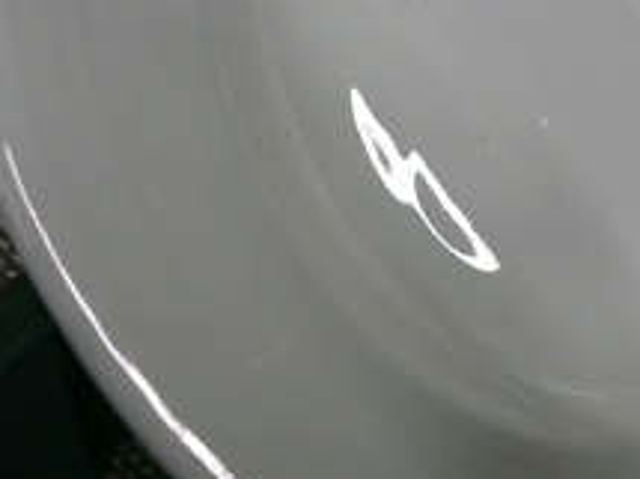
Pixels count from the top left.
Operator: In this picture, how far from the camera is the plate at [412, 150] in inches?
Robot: 4.8 inches.
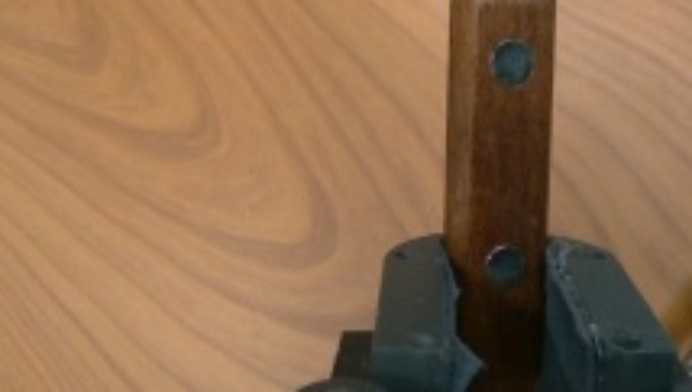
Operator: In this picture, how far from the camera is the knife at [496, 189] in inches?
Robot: 3.5 inches.
